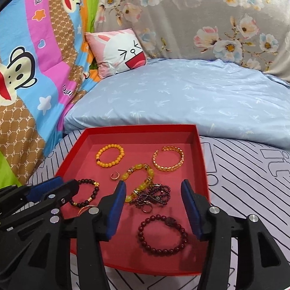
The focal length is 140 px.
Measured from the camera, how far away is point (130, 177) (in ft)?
0.784

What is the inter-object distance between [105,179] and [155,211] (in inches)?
4.32

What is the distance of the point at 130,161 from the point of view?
0.267 metres

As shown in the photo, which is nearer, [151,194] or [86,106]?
[151,194]

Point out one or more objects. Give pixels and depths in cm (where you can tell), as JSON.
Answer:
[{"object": "pale blue quilt", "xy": [186, 98], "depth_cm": 37.3}, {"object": "orange bead bracelet", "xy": [109, 155]}, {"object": "gold cuff", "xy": [168, 158], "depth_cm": 25.8}, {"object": "yellow stone bracelet", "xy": [140, 181]}, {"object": "small hoop earring", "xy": [115, 175]}, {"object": "dark red bead bracelet", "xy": [162, 232]}]

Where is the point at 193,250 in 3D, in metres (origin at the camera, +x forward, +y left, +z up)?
(0.130, -0.059, -0.134)

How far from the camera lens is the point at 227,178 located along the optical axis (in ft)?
0.662

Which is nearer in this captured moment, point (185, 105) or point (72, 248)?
point (72, 248)

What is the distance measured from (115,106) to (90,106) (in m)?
0.107

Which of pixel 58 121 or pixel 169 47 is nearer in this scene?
pixel 58 121

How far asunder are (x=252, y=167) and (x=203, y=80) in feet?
1.385

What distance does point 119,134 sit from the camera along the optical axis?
0.960 feet

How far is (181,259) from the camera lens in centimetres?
12.4

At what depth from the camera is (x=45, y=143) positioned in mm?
336

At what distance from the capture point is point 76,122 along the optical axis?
0.403m

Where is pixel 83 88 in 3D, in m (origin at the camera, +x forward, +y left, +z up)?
(0.545, 0.280, 0.255)

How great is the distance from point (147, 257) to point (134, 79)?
632 mm

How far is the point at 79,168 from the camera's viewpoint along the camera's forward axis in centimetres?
26.8
